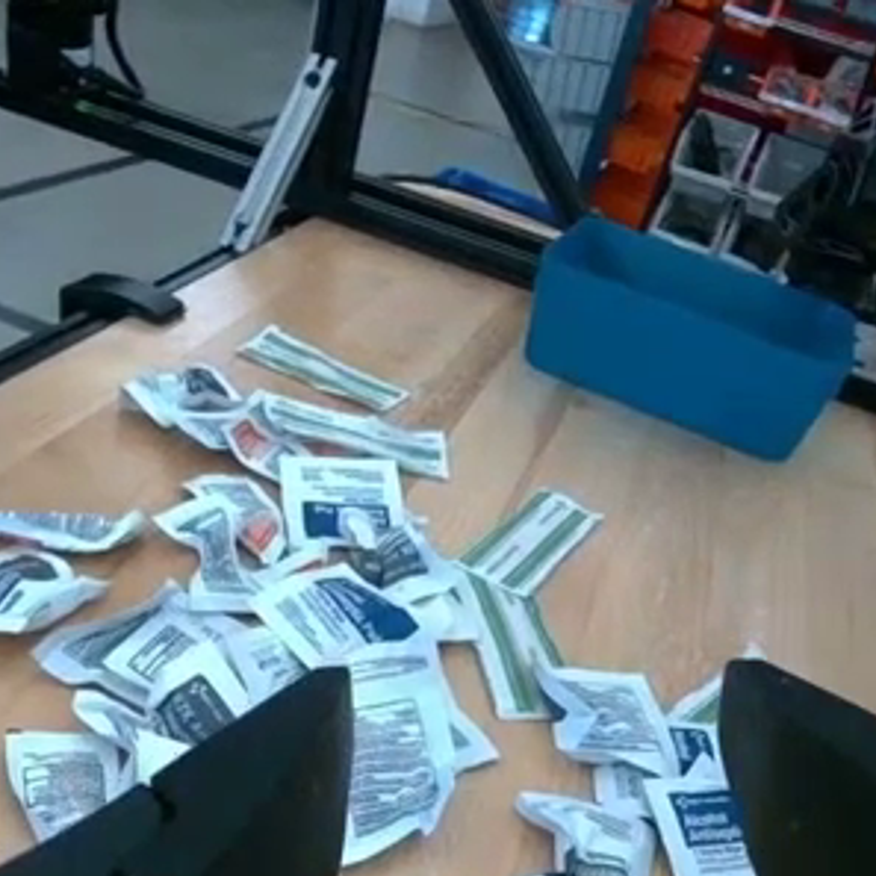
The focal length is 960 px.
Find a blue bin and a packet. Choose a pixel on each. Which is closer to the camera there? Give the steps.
Blue bin: pixel (668, 328), depth ≈ 53.4 cm
Packet: pixel (7, 591), depth ≈ 31.6 cm
Depths: 31.6 < 53.4
Closer to the camera: packet
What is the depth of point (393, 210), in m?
0.707
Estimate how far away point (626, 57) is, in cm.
237.6
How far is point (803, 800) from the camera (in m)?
0.085
